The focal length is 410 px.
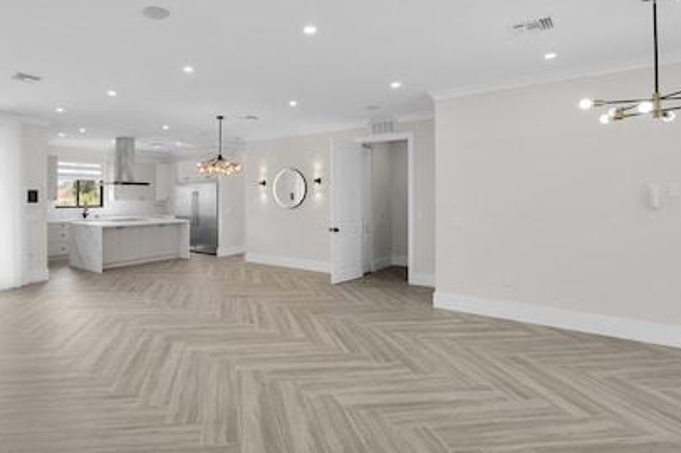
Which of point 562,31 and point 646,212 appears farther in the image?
point 646,212

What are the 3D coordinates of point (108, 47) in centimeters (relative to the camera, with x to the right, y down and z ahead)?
(-210, -162, 330)

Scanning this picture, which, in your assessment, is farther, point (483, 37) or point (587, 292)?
point (587, 292)

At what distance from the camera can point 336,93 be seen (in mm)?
5372

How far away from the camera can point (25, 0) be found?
7.79 feet

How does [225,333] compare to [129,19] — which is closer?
[129,19]

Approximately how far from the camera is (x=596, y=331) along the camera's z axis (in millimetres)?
4989

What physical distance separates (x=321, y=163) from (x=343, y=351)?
184 inches

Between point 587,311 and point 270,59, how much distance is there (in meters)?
4.25

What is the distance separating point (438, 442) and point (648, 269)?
330cm

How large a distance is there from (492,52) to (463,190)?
1.82 meters

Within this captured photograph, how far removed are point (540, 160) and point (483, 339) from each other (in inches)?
83.1

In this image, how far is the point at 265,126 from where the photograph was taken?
25.3 ft

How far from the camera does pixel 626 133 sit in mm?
4743

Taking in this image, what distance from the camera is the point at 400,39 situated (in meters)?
3.63

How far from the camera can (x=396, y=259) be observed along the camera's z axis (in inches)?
355

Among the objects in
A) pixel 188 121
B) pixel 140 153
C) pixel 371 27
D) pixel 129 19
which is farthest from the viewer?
pixel 140 153

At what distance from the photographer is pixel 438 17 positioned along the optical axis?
10.6 feet

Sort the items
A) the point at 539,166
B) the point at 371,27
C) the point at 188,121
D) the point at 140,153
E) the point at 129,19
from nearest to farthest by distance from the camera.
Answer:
the point at 129,19 → the point at 371,27 → the point at 539,166 → the point at 188,121 → the point at 140,153

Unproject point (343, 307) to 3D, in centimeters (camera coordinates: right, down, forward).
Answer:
(-4, 104, 553)

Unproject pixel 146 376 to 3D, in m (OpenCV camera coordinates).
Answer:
(-1.58, 1.21, 3.16)

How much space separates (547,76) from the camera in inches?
195

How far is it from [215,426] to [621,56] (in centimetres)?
489
